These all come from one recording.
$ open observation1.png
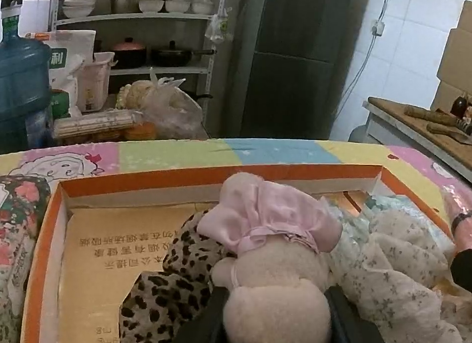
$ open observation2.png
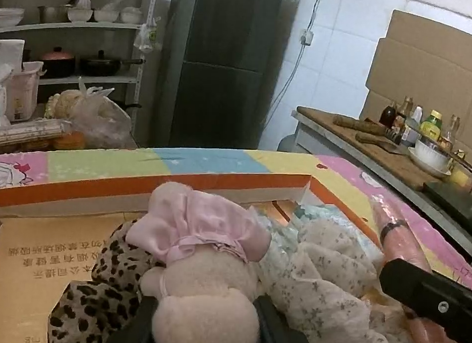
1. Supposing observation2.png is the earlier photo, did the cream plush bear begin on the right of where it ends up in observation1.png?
no
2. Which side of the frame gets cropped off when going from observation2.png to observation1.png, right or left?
right
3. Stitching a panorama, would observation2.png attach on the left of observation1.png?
no
